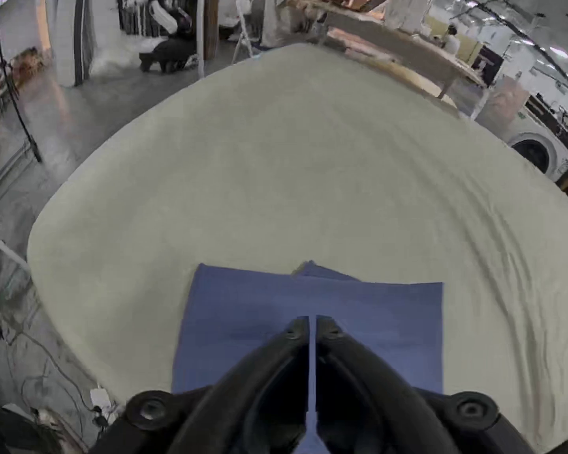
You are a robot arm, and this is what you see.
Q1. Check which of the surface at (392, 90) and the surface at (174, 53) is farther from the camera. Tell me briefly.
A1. The more distant is the surface at (174, 53).

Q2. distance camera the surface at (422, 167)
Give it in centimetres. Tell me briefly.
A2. 34.7 cm, roughly.

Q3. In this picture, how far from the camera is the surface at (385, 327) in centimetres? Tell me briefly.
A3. Its depth is about 19.3 cm.

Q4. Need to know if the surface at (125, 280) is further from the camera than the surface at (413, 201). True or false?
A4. false

